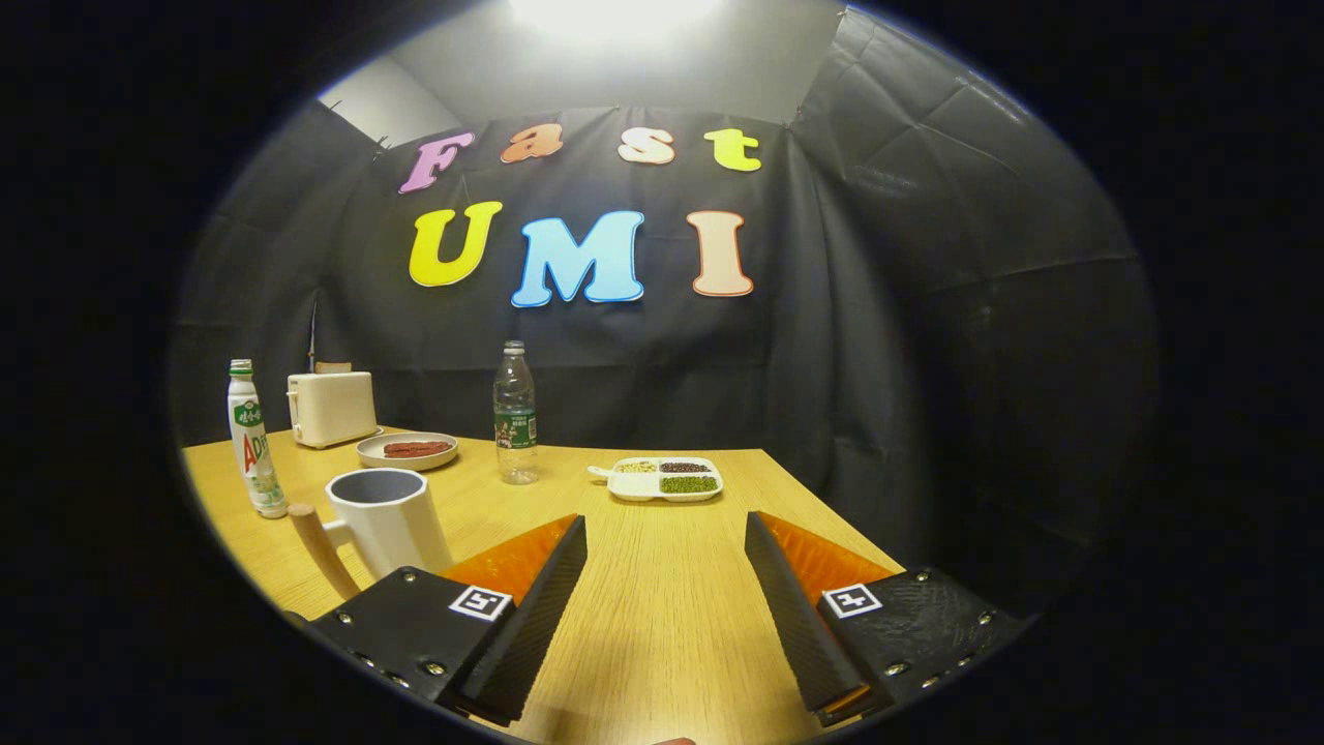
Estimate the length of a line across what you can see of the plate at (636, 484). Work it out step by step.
Actual size ~ 15.1 cm
Edge pixels: (605, 479), (721, 479)
Size in pixels = 721 - 605 = 116 px
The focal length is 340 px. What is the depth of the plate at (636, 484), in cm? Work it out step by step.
Distance = focal length * actual size / size in pixels = 340 * 15.1 / 116 = 44.3 cm
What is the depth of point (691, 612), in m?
0.186
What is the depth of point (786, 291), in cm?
80.0
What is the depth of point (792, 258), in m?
0.787
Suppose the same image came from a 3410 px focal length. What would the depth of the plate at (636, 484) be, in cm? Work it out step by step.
Distance = focal length * actual size / size in pixels = 3410 * 15.1 / 116 = 443.9 cm
